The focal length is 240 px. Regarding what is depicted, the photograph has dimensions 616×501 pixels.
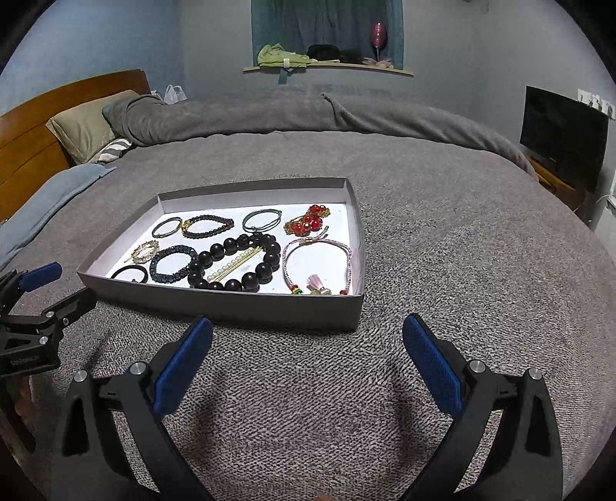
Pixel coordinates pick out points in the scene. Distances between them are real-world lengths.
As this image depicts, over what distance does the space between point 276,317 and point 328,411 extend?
69mm

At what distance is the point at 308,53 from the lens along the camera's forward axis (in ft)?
5.607

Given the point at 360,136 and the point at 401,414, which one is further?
the point at 360,136

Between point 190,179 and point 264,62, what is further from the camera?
point 264,62

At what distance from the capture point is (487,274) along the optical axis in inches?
7.12

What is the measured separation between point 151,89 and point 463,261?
2232 millimetres

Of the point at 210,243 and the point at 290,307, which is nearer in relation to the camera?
the point at 290,307

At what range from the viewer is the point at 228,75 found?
1749 mm

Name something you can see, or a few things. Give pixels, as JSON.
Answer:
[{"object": "black bead bracelet", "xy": [235, 262]}]

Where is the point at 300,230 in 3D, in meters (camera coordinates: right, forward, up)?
(-0.005, 0.245, 0.024)

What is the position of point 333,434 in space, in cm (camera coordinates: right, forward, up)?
(1.6, 10.4, -10.2)

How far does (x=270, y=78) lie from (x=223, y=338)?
7.782ft

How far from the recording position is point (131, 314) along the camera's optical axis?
168 millimetres

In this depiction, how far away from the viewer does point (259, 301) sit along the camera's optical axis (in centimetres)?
14.3

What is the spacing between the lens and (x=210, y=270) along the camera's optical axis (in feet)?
0.705

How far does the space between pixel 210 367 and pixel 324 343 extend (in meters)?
0.077

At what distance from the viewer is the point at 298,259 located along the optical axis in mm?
218

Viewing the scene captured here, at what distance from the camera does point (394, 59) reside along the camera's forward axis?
5.216ft
